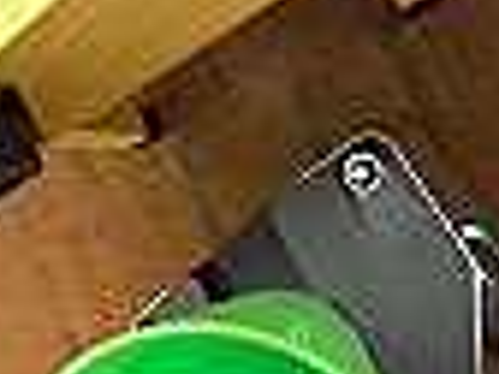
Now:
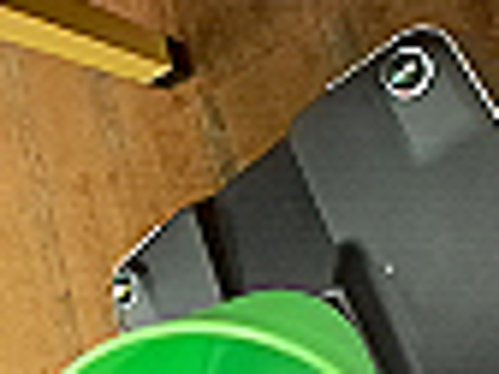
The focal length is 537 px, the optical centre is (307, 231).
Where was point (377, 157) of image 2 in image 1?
[346, 238]
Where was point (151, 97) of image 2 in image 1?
[129, 157]
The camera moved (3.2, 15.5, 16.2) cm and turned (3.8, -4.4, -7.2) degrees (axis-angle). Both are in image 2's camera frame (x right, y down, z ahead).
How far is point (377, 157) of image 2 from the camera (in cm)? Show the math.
Same point in image 1: (346, 238)
Lens distortion: small
Without the rotation = (346, 238) rotated by (-3.8, 4.4, 7.2) degrees = (384, 281)
Parallax in y = 281 − 157 = 124 px
Pixels from centre = 281 − 231 = 50 px
Depth = (focal length × move down − pixels from centre × move ahead) ÷ parallax = (537 × 15.5 − 50 × 16.2) ÷ 124 = (8323.5 − 810) ÷ 124 = 7513.5 ÷ 124 = 60.6 cm
